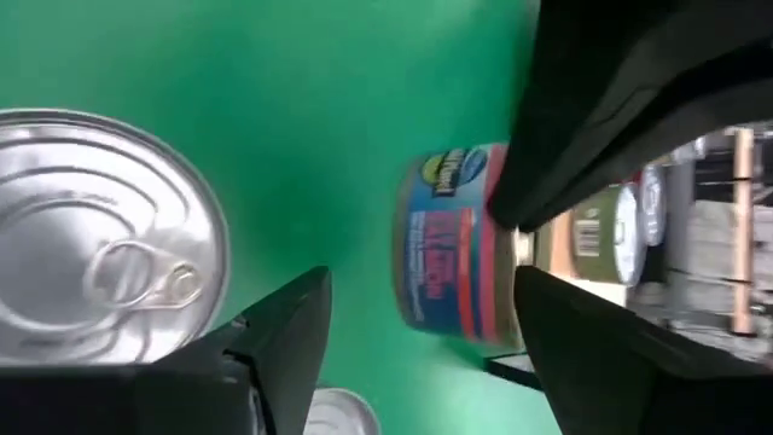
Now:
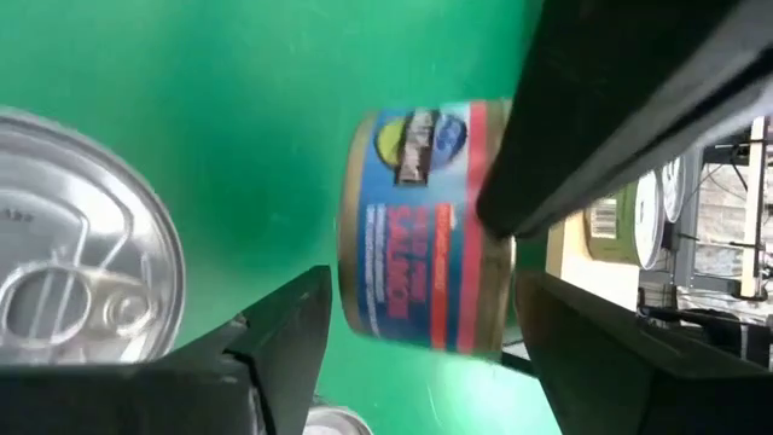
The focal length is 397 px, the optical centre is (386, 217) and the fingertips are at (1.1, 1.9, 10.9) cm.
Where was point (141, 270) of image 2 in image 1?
[195, 249]
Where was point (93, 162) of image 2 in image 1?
[162, 160]
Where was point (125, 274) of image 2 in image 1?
[182, 252]
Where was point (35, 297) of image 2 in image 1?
[114, 267]
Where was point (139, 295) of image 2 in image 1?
[192, 271]
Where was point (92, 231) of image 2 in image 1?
[159, 215]
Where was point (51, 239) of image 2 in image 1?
[129, 220]
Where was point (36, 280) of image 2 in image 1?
[116, 253]
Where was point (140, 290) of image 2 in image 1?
[193, 267]
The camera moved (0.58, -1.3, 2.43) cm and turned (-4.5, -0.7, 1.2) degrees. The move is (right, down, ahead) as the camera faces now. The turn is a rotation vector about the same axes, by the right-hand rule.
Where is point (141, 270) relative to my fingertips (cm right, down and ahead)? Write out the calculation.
Match in image 1: (195, 249)
Lens distortion: small
Without the rotation = (195, 249) rotated by (4.5, 0.7, -1.2) degrees = (202, 222)
Disparity in x = 202 - 141 = 61 px
Pixels from centre = 202 - 386 = -184 px
Depth = (focal length * move right - pixels from centre * move ahead) / disparity = (397 * 0.58 - (-184) * 2.43) / 61 = (230.26 - (-447.12)) / 61 = 677.38 / 61 = 11.1 cm
Right of the camera = (x - centre x) * depth / focal length = (141 - 386) * 11.1 / 397 = -6.9 cm
Down from the camera = (y - centre y) * depth / focal length = (270 - 217) * 11.1 / 397 = 1.5 cm
Offset = (right, down, depth) - fingertips = (-6.9, 1.5, 11.1) - (1.1, 1.9, 10.9) = (-8.0, -0.4, 0.2) cm
Would the fingertips close on that exact spot? no
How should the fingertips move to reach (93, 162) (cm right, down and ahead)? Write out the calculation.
Match in image 1: (162, 160)
Lens distortion: small
Without the rotation = (162, 160) rotated by (4.5, 0.7, -1.2) degrees = (164, 133)
Disparity in x = 164 - 93 = 71 px
Pixels from centre = 164 - 386 = -222 px
Depth = (focal length * move right - pixels from centre * move ahead) / disparity = (397 * 0.58 - (-222) * 2.43) / 71 = (230.26 - (-539.46)) / 71 = 769.72 / 71 = 10.8 cm
Right of the camera = (x - centre x) * depth / focal length = (93 - 386) * 10.8 / 397 = -8.0 cm
Down from the camera = (y - centre y) * depth / focal length = (162 - 217) * 10.8 / 397 = -1.5 cm
Offset = (right, down, depth) - fingertips = (-8.0, -1.5, 10.8) - (1.1, 1.9, 10.9) = (-9.1, -3.4, -0.1) cm
Would the fingertips close on that exact spot? no
